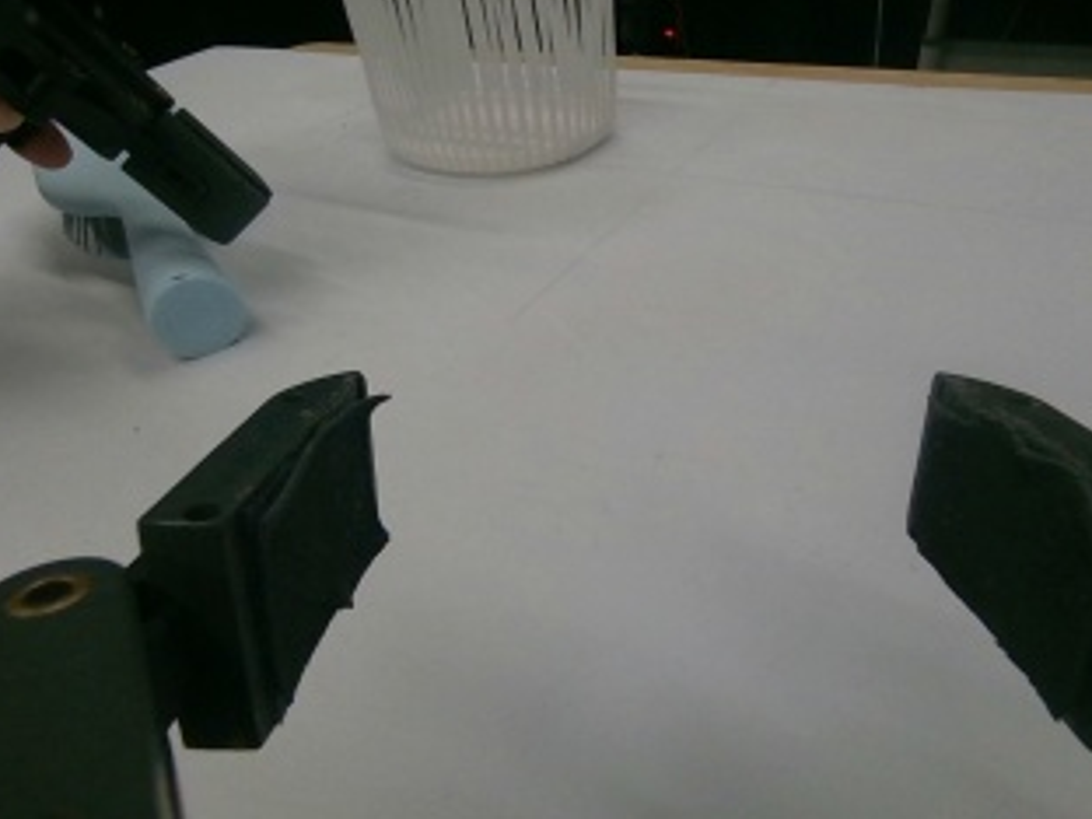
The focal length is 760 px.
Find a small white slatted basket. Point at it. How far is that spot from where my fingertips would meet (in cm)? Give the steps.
Where the fingertips would meet: at (643, 442), depth ≈ 11.2 cm
Small white slatted basket: at (488, 50), depth ≈ 32.7 cm
Ahead = object depth - fingertip depth = 32.7 - 11.2 = 21.5 cm
Right of the fingertips ≈ -5.0 cm
Down from the fingertips ≈ -15.6 cm
Straight-line distance = sqrt(ahead^2 + right^2 + down^2) = sqrt(21.5^2 + (-5.0)^2 + (-15.6)^2) = 27.0 cm
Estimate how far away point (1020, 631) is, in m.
0.082
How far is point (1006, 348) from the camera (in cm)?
22.6
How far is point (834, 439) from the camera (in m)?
0.202
